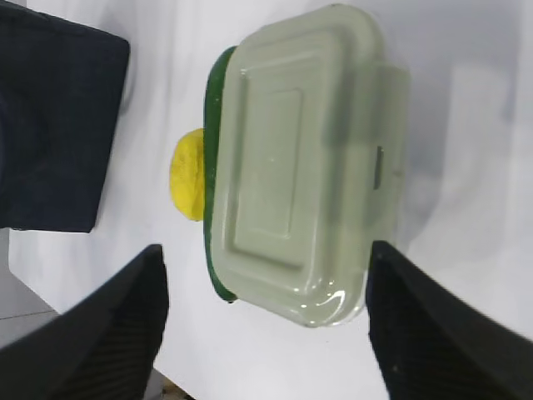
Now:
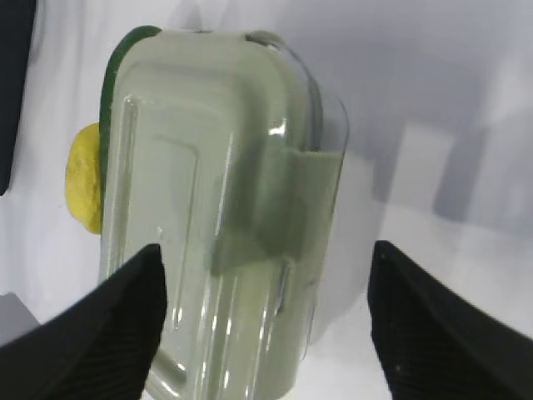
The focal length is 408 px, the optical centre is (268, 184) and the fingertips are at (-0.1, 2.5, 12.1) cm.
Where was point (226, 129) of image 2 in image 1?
[325, 64]
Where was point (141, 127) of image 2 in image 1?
[254, 89]
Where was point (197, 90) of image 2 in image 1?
[302, 44]
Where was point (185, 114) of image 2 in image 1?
[292, 65]
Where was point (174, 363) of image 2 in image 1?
[290, 264]
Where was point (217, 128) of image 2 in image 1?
[318, 66]
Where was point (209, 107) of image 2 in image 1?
[312, 52]
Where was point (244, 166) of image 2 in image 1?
[342, 86]
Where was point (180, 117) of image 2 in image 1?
[288, 69]
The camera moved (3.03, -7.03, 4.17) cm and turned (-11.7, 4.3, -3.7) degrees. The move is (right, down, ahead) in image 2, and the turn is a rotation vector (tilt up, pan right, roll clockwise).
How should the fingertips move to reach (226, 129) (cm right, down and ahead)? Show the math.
Match in image 1: (325, 64)
Lens distortion: small
With the camera's turn undone = (325, 64) rotated by (11.7, -4.3, 3.7) degrees = (309, -29)
Disparity in y = -29 − 129 = -158 px
Pixels from centre = -29 − 184 = -213 px
Depth = (focal length × move down − pixels from centre × move ahead) ÷ disparity = (408 × (-7.03) − (-213) × 4.17) ÷ (-158) = (-2868.24 − (-888.21)) ÷ (-158) = -1980.03 ÷ (-158) = 12.5 cm
Right of the camera = (x − centre x) × depth ÷ focal length = (226 − 268) × 12.5 ÷ 408 = -1.3 cm
Down from the camera = (y − centre y) × depth ÷ focal length = (129 − 184) × 12.5 ÷ 408 = -1.7 cm
Offset = (right, down, depth) − fingertips = (-1.3, -1.7, 12.5) − (-0.1, 2.5, 12.1) = (-1.2, -4.2, 0.4) cm
If I closed now, would that point be between the fingertips? no
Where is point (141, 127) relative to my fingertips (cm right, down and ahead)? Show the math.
Match in image 1: (254, 89)
Lens distortion: small
With the camera's turn undone = (254, 89) rotated by (11.7, -4.3, 3.7) degrees = (230, -7)
Disparity in y = -7 − 127 = -134 px
Pixels from centre = -7 − 184 = -191 px
Depth = (focal length × move down − pixels from centre × move ahead) ÷ disparity = (408 × (-7.03) − (-191) × 4.17) ÷ (-134) = (-2868.24 − (-796.47)) ÷ (-134) = -2071.77 ÷ (-134) = 15.5 cm
Right of the camera = (x − centre x) × depth ÷ focal length = (141 − 268) × 15.5 ÷ 408 = -4.8 cm
Down from the camera = (y − centre y) × depth ÷ focal length = (127 − 184) × 15.5 ÷ 408 = -2.2 cm
Offset = (right, down, depth) − fingertips = (-4.8, -2.2, 15.5) − (-0.1, 2.5, 12.1) = (-4.7, -4.7, 3.4) cm
If I closed now, would that point be between the fingertips? no
